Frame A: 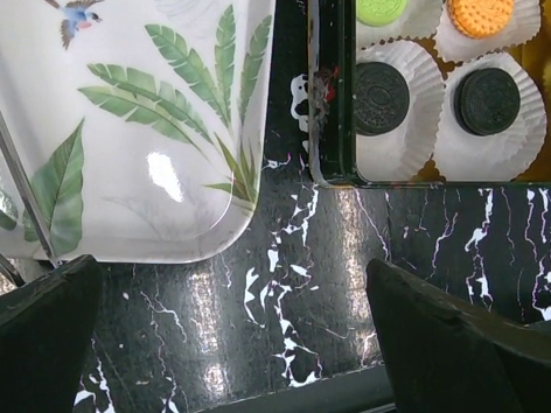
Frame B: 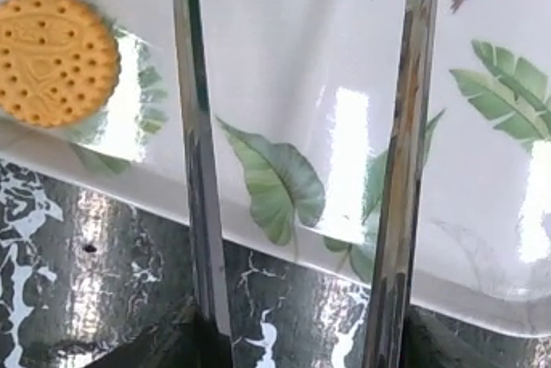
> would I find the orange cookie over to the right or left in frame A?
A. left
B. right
B. right
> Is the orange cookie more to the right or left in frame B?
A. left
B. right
A. left
